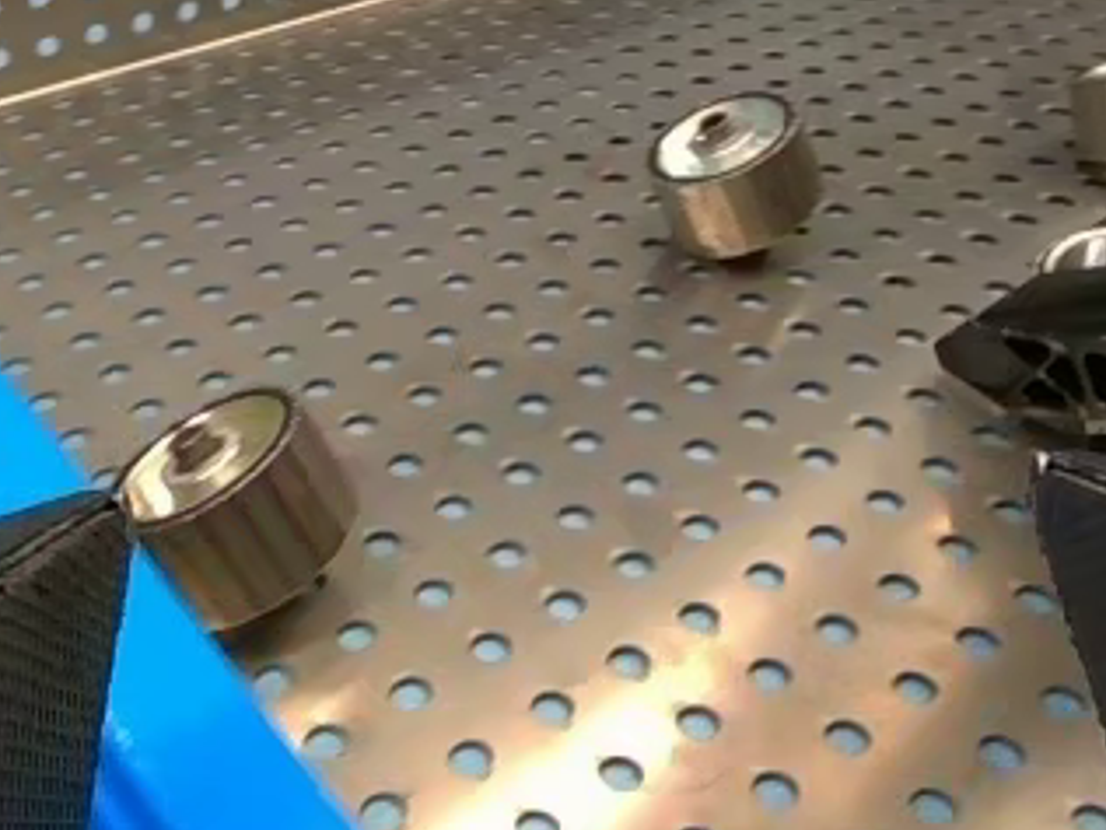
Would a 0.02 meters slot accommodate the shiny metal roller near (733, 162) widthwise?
no
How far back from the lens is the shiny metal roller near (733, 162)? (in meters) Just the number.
0.311
